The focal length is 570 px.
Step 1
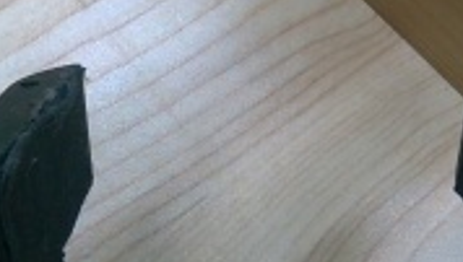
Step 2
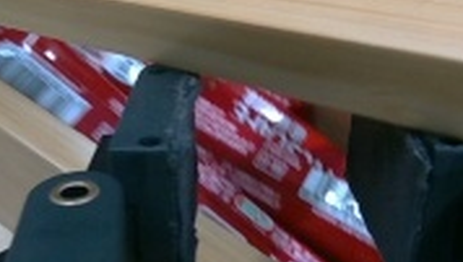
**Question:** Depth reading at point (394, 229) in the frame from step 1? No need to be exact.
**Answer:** 12 cm.

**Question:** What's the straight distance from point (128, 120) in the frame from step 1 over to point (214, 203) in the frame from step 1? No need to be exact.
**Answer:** 3 cm.

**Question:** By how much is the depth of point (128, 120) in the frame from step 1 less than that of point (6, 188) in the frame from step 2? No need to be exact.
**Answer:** 5 cm.

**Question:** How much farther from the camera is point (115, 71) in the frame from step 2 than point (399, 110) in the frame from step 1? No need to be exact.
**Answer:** 4 cm.

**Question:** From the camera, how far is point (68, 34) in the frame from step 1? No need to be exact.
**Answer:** 13 cm.

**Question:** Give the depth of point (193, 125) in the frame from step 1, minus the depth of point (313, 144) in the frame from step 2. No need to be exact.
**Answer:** -5 cm.

